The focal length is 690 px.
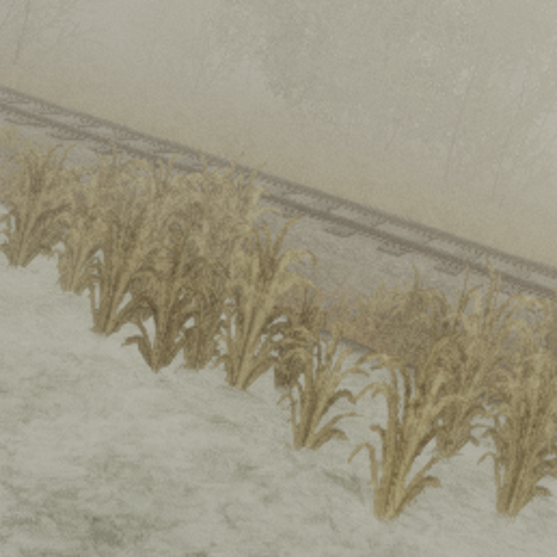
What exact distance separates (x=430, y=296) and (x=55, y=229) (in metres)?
5.17

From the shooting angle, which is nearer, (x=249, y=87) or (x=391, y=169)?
(x=391, y=169)

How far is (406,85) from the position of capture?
2572 cm

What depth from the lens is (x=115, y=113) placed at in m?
20.1

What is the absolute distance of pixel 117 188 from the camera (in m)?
10.7

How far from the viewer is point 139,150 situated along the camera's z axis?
13.7 m

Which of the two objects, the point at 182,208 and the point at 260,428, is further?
the point at 182,208

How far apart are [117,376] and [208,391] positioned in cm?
93

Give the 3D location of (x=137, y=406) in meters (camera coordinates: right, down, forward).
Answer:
(-1.27, 1.15, 7.60)

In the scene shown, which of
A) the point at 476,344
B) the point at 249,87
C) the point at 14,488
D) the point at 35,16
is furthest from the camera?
the point at 249,87

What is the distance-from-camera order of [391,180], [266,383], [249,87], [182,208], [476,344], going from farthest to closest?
[249,87] → [391,180] → [182,208] → [266,383] → [476,344]

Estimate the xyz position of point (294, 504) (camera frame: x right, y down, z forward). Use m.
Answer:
(0.22, 1.86, 6.57)

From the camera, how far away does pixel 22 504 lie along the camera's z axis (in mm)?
6067

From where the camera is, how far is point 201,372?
8.05 m

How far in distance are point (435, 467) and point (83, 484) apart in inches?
129

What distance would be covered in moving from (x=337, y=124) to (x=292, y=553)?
20.3m

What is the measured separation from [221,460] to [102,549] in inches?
57.5

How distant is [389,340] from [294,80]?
17.3 metres

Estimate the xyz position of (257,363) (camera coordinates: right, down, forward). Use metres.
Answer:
(-0.14, 0.81, 7.68)

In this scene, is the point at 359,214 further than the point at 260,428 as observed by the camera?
Yes

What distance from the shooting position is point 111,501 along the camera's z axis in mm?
6238

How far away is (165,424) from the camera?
24.3 feet

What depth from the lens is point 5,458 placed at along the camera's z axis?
257 inches
